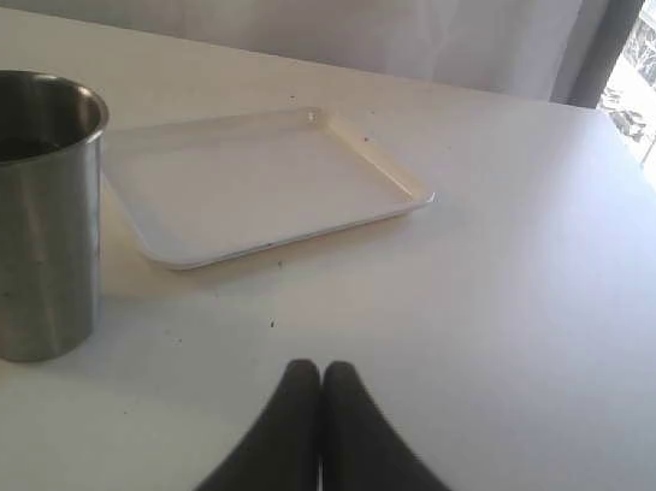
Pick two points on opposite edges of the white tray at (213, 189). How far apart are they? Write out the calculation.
Actual size ≈ 23.2 cm
Edge pixels: (120, 203), (401, 168)
Apparent size = √((401 - 120)² + (203 - 168)²) = 283 px
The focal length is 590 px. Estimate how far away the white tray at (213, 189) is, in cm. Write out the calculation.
Distance from the camera = focal length · actual size / apparent size = 590 · 23.2 / 283 = 48.4 cm
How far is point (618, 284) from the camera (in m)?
0.429
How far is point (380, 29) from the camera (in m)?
0.703
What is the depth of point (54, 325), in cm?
29.4
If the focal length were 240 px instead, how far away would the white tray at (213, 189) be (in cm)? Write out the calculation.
Distance from the camera = focal length · actual size / apparent size = 240 · 23.2 / 283 = 19.7 cm
